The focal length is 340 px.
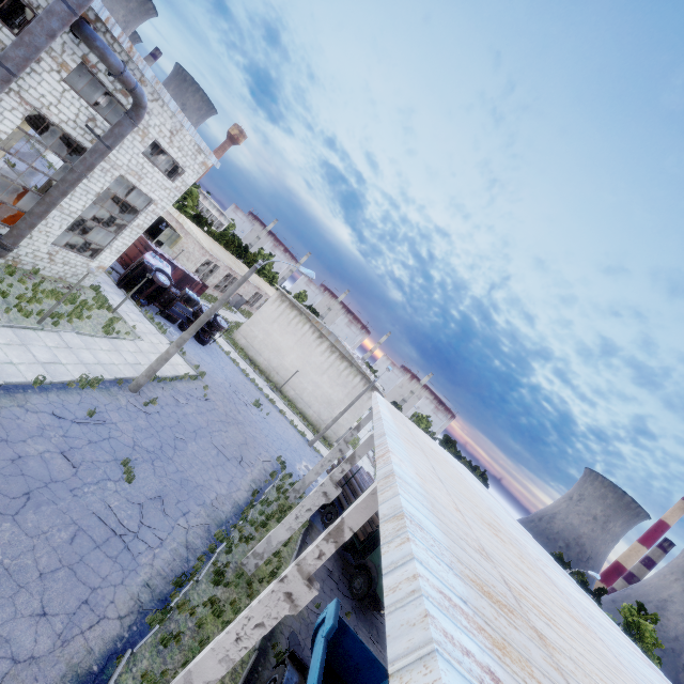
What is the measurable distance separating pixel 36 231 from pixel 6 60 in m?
8.03

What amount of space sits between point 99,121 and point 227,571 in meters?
19.4

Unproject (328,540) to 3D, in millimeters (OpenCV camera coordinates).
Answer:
(-290, 4302, 7422)

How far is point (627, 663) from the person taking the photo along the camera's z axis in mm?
5234

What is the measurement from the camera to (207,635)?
33.6 ft

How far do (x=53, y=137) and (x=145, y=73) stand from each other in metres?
12.8

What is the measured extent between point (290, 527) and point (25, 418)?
979 centimetres

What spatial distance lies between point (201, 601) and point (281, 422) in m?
19.5

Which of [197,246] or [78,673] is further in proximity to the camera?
[197,246]

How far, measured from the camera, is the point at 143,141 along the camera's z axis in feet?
56.3

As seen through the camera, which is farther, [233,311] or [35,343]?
[233,311]

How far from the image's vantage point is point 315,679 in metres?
8.21

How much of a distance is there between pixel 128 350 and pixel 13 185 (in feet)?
32.6

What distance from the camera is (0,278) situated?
50.8 feet

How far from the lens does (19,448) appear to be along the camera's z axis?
400 inches

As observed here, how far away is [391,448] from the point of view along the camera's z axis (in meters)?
6.58

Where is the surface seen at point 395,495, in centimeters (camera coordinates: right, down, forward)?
(65, 184, 410)

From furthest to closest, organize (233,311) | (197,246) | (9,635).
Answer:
(233,311), (197,246), (9,635)

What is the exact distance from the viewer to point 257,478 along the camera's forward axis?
19594 millimetres

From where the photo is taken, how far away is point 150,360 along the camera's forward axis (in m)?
20.4

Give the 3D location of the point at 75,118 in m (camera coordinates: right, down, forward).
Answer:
(-11.12, -9.33, 14.26)

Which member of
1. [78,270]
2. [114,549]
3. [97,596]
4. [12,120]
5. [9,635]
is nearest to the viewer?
[9,635]

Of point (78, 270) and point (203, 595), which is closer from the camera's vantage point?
point (203, 595)
